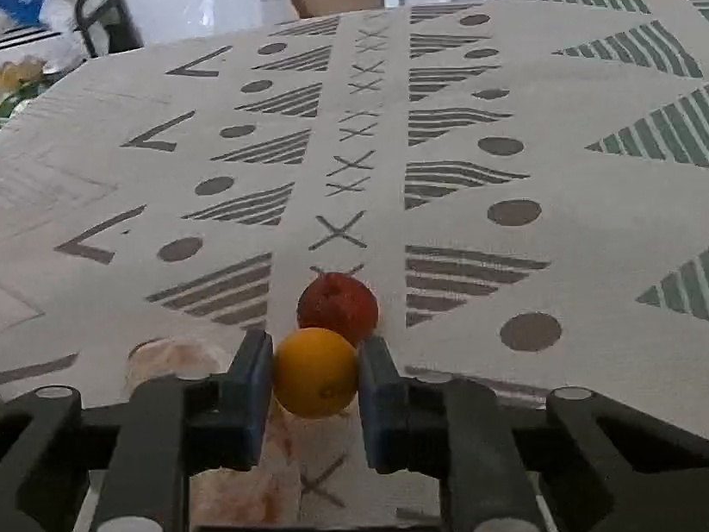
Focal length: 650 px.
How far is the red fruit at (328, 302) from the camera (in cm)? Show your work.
True span ≈ 2.5 cm
Edges: (302, 293), (377, 319)
Span in pixels = √((377 − 302)² + (319 − 293)²) = 79 px
Depth = focal length × true span / span in pixels = 650 × 2.5 / 79 = 20.6 cm
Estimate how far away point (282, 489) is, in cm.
15.0
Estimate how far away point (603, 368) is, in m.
0.169
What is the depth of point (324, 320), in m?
0.192
